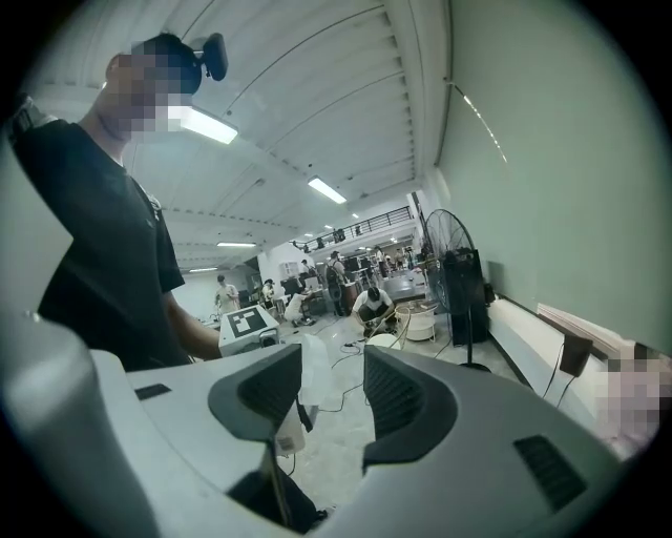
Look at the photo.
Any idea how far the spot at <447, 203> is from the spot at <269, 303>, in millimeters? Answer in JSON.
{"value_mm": 5292}
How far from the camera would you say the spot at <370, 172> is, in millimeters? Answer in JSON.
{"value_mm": 2968}
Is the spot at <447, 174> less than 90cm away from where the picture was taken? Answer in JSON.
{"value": false}
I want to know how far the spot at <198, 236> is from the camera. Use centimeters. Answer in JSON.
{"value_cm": 341.1}
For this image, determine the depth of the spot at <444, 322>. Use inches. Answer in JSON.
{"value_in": 87.4}
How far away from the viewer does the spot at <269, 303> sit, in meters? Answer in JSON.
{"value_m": 4.732}
